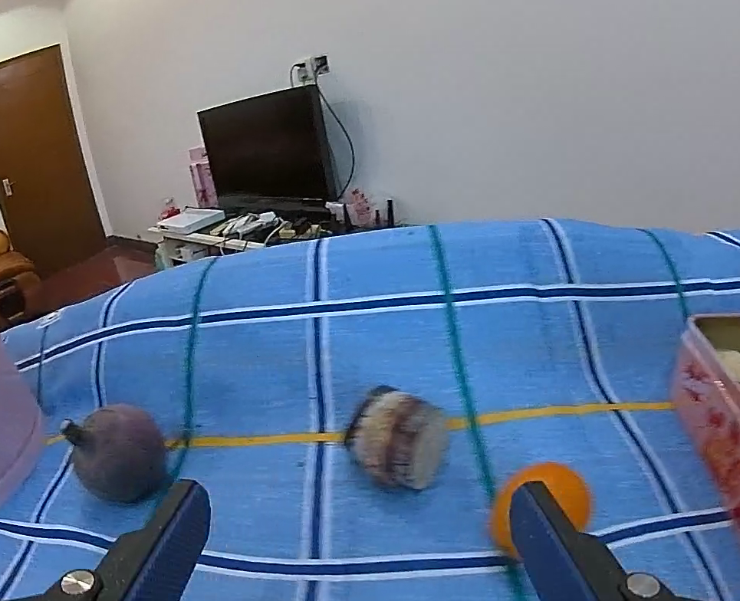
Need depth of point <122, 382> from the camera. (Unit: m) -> 0.270 m or so.
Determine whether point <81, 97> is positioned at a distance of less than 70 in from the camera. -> no
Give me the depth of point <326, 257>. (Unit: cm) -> It's about 30.2 cm away.
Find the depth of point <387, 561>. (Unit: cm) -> About 16.2 cm.
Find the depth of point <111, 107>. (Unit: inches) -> About 118.0 in from the camera.
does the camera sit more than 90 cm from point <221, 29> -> yes
